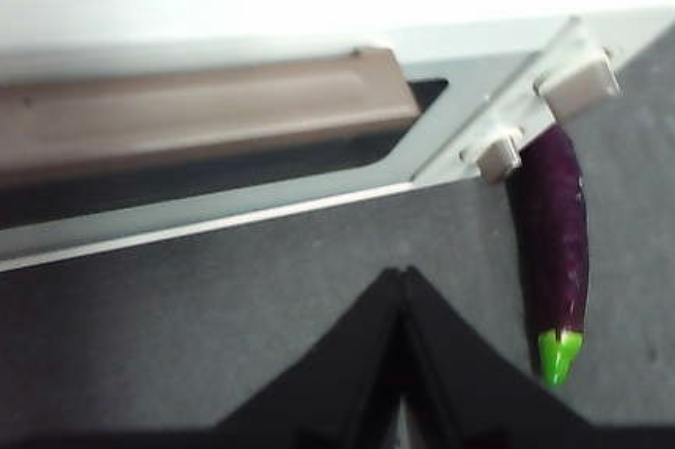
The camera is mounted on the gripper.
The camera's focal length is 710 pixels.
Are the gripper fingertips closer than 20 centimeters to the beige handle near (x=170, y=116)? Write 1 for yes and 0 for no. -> 1
